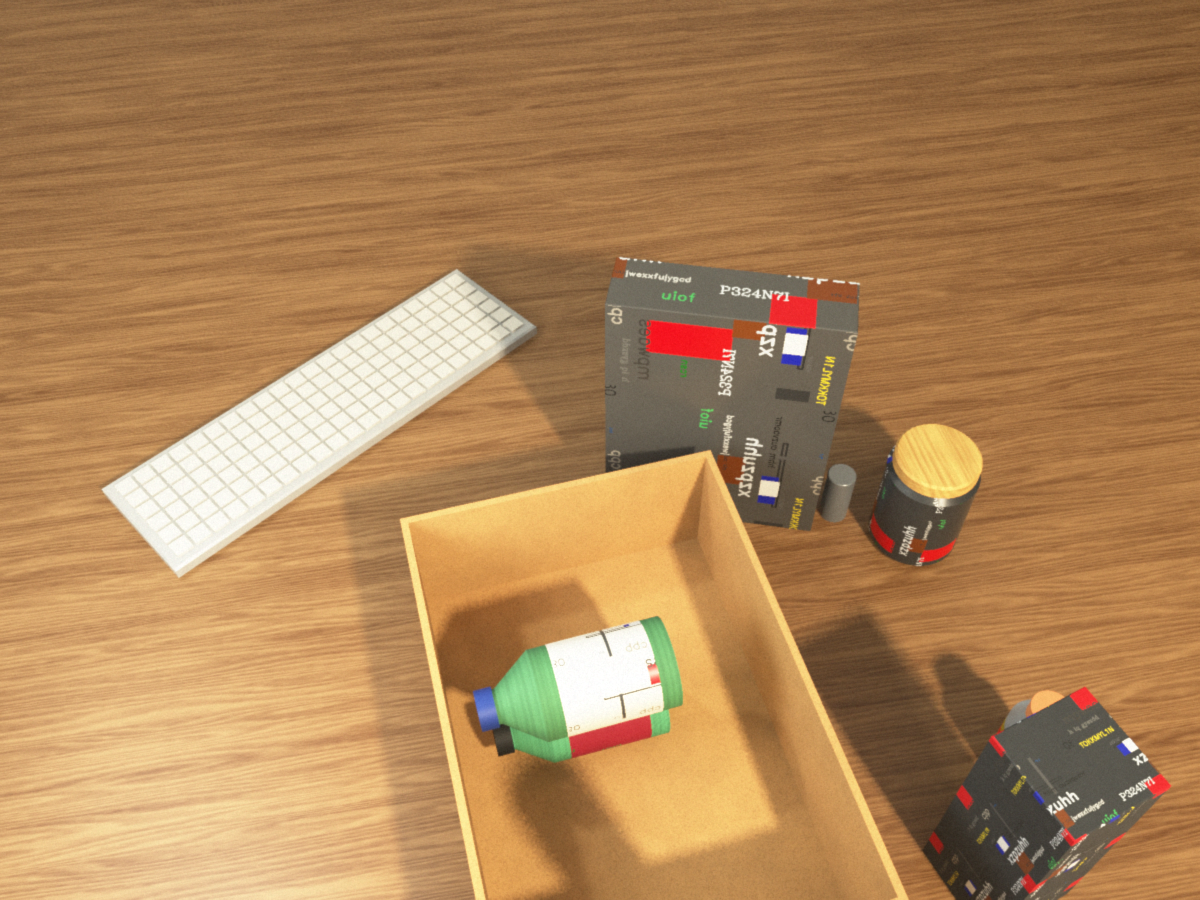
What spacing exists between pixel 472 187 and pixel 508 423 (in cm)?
38.3

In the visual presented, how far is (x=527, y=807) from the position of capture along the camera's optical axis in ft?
2.792

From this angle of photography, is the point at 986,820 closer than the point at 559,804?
Yes

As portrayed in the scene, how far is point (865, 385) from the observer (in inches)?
44.58

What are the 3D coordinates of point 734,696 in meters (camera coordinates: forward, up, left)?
(0.909, -0.202, -0.110)

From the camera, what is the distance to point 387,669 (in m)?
0.930

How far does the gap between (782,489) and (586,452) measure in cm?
20.4

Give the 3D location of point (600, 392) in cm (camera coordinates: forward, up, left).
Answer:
(112.9, 5.8, -0.1)

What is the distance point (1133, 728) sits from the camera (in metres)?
0.892

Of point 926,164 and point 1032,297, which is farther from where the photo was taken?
point 926,164

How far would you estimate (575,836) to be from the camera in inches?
32.93

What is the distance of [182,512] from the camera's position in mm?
1015

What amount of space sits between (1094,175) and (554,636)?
35.57 inches

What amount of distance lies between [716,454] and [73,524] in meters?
0.596

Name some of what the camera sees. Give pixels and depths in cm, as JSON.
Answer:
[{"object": "jar", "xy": [925, 494], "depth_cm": 91.5}, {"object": "bottle", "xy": [586, 682], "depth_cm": 78.1}]

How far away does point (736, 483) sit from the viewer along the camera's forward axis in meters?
0.981

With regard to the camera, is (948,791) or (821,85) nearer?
(948,791)

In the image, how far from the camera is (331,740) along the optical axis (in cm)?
89.0
